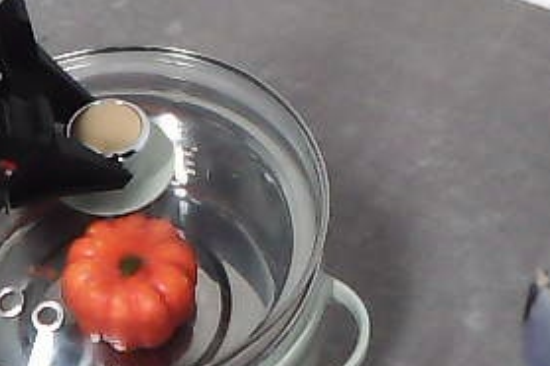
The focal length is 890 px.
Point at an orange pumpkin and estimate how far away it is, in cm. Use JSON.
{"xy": [129, 280], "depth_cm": 51.1}
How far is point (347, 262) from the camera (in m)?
0.638
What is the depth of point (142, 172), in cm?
46.2
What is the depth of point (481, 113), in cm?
73.1
